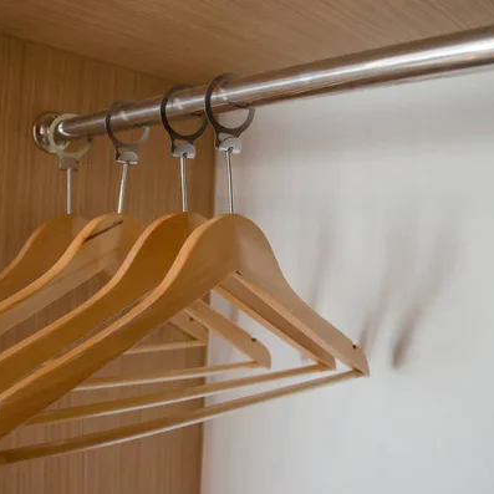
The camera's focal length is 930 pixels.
<question>Is the metal ring on rod at x=232, y=132 in excess of 0.6 m from the lens?</question>
<answer>no</answer>
<question>Assess if the surface at x=478, y=245 is at a larger distance from the camera than the surface at x=283, y=217.</question>
<answer>no</answer>
<question>Okay, the surface at x=429, y=144 versus the surface at x=438, y=50: which one's closer to the camera? Answer in a sentence.</question>
<answer>It looks like the surface at x=438, y=50 is nearer.</answer>
